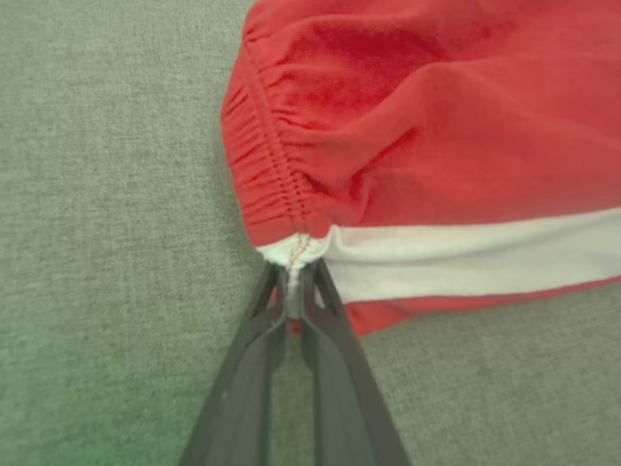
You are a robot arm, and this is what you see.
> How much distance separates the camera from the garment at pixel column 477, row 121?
11.8 centimetres.
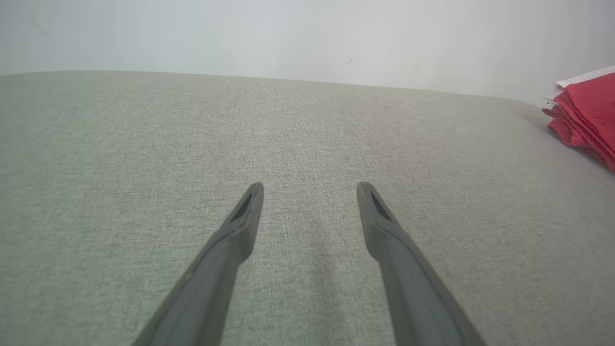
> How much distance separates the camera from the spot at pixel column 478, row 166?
24.3 centimetres.
